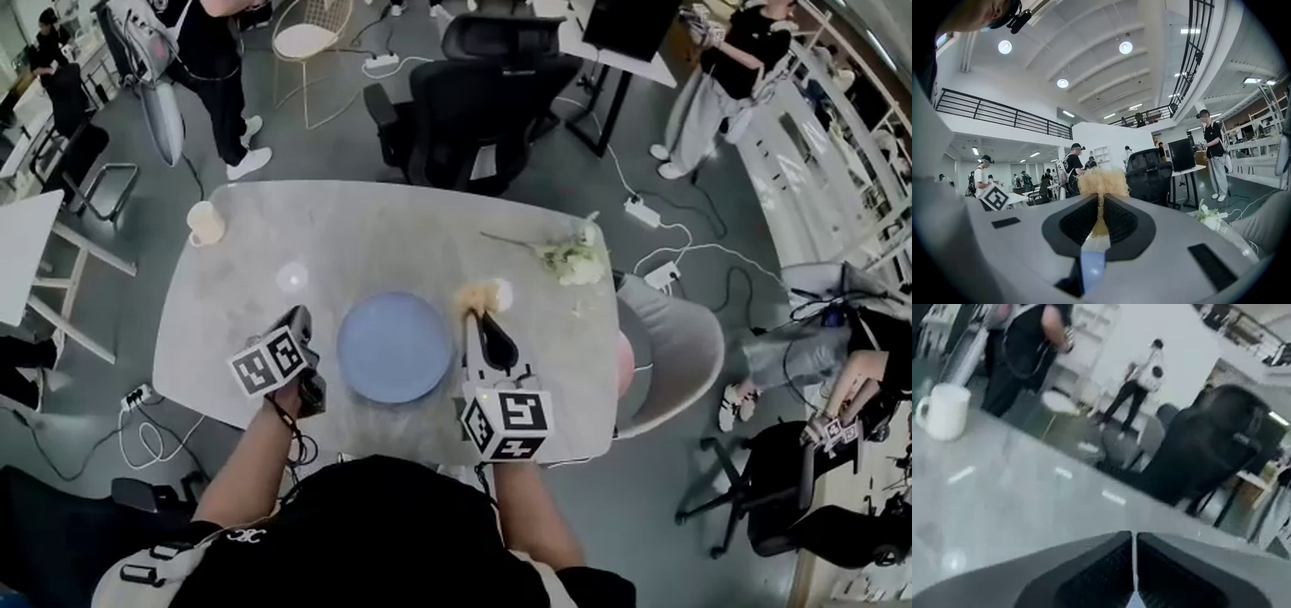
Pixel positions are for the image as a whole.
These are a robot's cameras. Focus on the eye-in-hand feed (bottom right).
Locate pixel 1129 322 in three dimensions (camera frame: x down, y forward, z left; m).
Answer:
(-2.105, 2.862, -0.395)

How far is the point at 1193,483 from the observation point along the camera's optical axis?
2.688 ft

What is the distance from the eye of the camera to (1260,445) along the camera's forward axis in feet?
2.508

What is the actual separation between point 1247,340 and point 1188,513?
4948mm

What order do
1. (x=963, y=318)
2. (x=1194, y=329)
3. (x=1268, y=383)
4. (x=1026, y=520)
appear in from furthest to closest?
(x=1268, y=383), (x=1194, y=329), (x=963, y=318), (x=1026, y=520)

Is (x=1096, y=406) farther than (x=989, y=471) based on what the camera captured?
Yes

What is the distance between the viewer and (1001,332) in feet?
3.252

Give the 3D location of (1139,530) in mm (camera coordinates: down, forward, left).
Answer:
(173, 468, -84)

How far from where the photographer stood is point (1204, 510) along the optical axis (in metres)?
2.162

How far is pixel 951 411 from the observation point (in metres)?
0.396

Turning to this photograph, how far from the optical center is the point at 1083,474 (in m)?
0.570

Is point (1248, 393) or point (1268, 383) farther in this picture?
point (1268, 383)

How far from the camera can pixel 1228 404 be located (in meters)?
0.652

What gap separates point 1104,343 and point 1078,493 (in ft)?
10.429

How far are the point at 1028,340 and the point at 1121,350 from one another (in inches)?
94.50

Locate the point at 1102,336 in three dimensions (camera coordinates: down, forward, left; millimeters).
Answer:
(-1905, 3012, 35)

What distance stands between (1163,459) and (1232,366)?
4.556 m

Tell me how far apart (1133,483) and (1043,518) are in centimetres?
56.2

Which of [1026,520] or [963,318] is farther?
[963,318]

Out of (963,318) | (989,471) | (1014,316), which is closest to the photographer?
(989,471)

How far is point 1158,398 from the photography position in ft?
10.747

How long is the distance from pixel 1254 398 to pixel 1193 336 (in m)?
2.958

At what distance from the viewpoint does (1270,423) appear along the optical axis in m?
1.226
